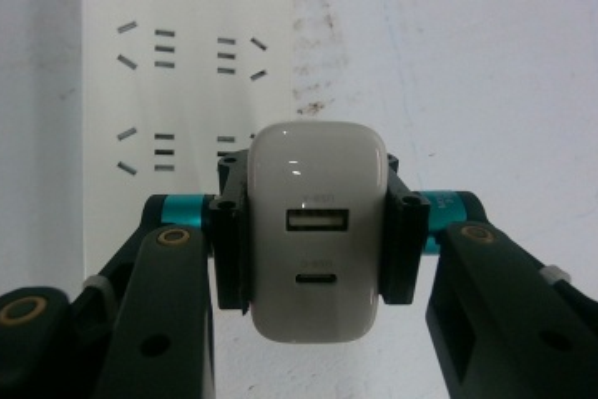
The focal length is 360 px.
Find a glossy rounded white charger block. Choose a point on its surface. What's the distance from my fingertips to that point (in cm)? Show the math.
Where the fingertips would meet: pixel (303, 220), depth ≈ 11.2 cm
Glossy rounded white charger block: pixel (318, 235), depth ≈ 8.8 cm
Forward = object depth - fingertip depth = 8.8 - 11.2 = -2.4 cm
Right of the fingertips ≈ 0.2 cm
Down from the fingertips ≈ 0.2 cm
Total distance = sqrt(forward^2 + right^2 + down^2) = sqrt((-2.4)^2 + 0.2^2 + 0.2^2) = 2.4 cm
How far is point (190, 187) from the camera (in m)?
0.150
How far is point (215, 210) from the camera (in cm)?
8.0
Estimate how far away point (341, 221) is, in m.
0.087
